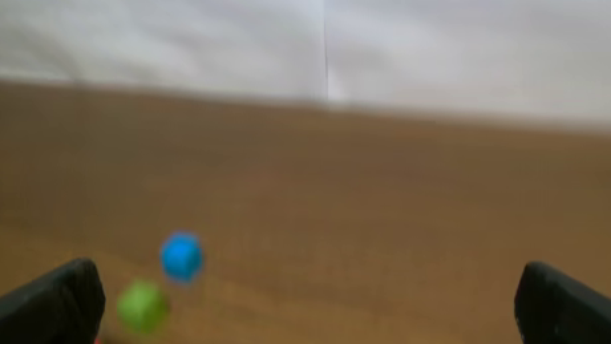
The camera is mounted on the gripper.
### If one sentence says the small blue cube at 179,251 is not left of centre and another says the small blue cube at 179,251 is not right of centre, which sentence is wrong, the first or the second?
The first.

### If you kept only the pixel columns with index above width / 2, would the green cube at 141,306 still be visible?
No.

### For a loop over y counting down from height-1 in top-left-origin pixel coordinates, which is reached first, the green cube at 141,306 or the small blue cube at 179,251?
The green cube.

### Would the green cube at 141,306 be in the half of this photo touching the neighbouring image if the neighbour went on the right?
No.

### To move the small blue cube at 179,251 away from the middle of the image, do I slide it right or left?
Left.

